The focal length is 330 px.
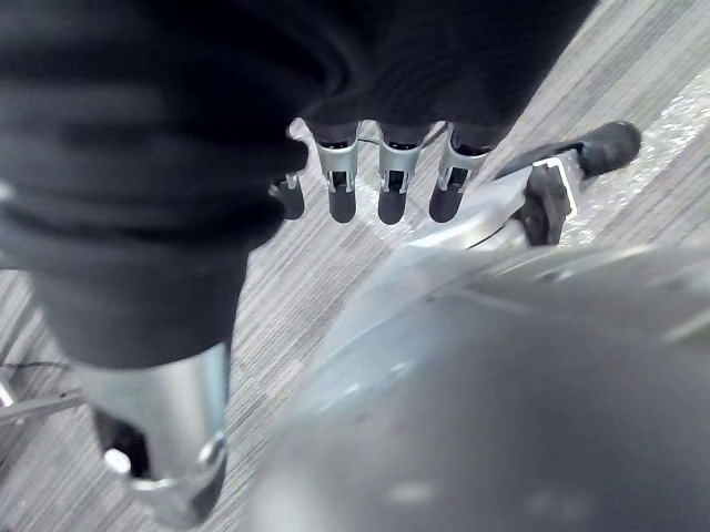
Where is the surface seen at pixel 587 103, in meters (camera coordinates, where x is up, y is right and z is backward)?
(0.277, 0.383, -0.531)

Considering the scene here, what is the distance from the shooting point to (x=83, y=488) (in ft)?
2.66

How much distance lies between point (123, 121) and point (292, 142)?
0.03 meters

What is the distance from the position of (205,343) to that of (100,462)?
1.00 m

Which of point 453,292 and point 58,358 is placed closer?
point 453,292

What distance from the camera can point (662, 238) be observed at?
51.2cm

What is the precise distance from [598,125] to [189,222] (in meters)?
0.69

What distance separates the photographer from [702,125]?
49.2cm

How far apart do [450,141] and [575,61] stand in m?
0.59

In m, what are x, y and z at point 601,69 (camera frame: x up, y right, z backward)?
(0.324, 0.397, -0.516)

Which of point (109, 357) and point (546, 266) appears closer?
point (109, 357)

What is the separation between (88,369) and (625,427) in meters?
0.13

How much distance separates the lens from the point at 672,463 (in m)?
0.08

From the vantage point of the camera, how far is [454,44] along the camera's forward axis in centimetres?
6.3

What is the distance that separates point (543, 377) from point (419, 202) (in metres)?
0.50

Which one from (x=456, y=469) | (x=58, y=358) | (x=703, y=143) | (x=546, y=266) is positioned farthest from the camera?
(x=58, y=358)

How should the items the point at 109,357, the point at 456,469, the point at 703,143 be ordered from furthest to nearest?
1. the point at 703,143
2. the point at 456,469
3. the point at 109,357

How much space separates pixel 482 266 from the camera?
0.17 metres

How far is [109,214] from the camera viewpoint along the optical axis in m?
0.05

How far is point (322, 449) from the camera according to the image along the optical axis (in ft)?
0.40

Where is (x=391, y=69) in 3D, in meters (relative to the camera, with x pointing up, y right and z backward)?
(0.042, 0.009, -0.068)

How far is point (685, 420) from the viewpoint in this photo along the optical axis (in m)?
0.09
